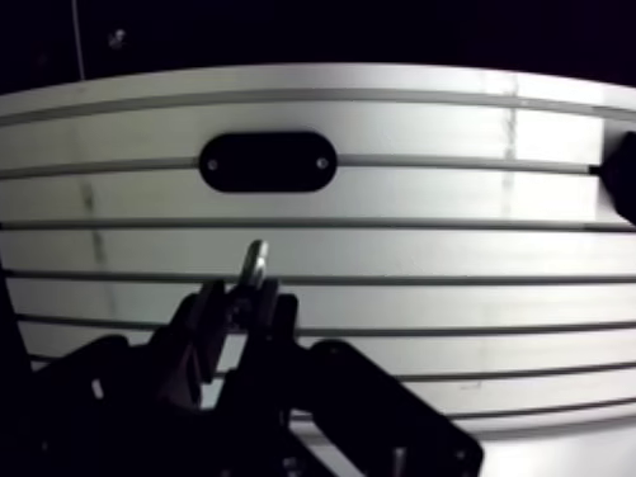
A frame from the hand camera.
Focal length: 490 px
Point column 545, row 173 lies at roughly 357mm from the camera.
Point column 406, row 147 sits 357mm from the camera.
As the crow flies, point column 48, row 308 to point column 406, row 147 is 365mm.
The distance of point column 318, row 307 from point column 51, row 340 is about 278mm.
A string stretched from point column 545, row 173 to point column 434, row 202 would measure 95mm.
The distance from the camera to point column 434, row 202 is 370mm.
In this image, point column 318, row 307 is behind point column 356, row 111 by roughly 57mm.
